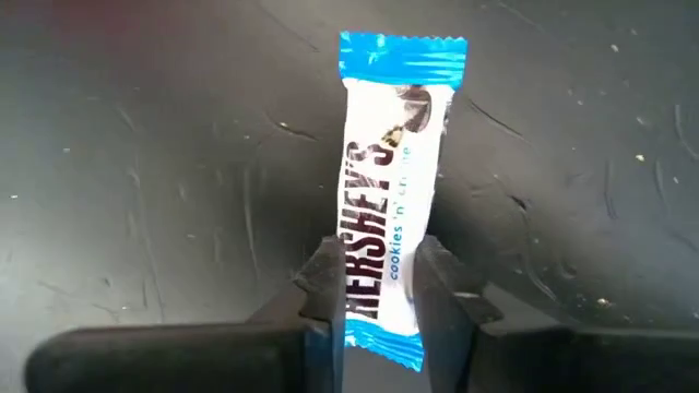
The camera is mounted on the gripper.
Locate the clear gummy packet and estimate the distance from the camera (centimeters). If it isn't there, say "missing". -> missing
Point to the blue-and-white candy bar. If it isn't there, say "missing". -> (392, 164)
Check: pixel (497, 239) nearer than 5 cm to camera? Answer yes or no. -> no
